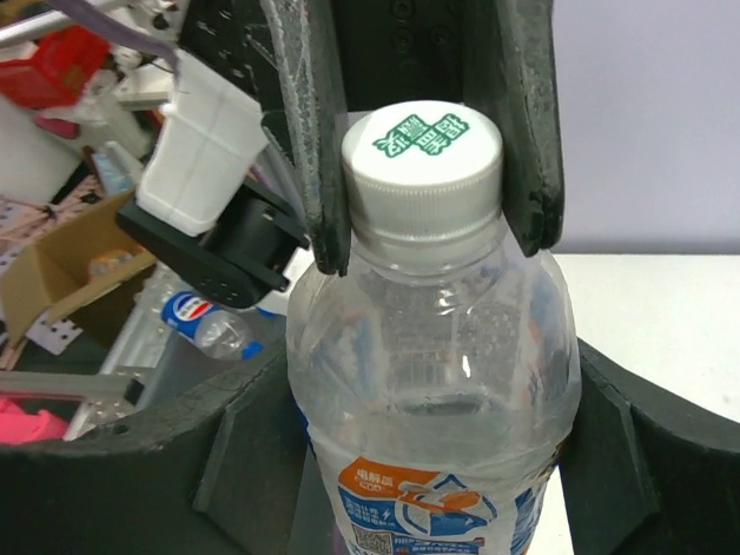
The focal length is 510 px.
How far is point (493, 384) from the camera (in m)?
0.099
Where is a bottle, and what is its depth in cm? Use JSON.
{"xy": [433, 339], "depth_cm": 9.8}
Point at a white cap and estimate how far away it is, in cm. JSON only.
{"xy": [422, 147], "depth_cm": 8.5}
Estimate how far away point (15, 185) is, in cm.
209.5
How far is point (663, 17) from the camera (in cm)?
49.4
